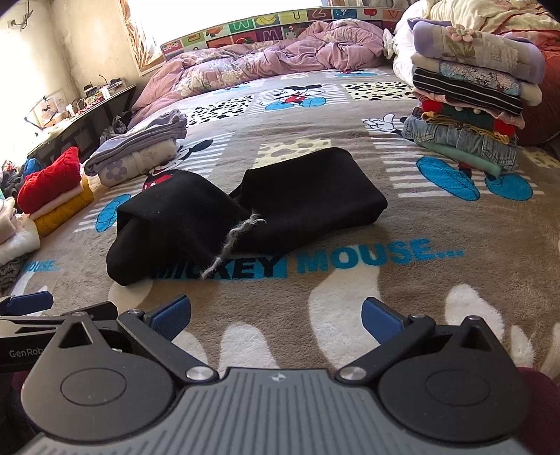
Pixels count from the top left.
Input: ok so point (348,356) and point (339,54), which one is further away from the camera in this shot
Output: Point (339,54).
Input: whats closer to the camera point (96,79) or point (441,306)
Output: Point (441,306).
Input: camera to point (316,175) distance pls
Output: 31.5 cm.
Input: Please report the distance between the lens and point (329,355).
Output: 20.6 cm.
Input: Between point (218,93) and point (96,79), how far is it?
Output: 147.2 cm.
Input: Is point (218,93) less than 280 cm from the camera? (Y/N)
Output: Y.
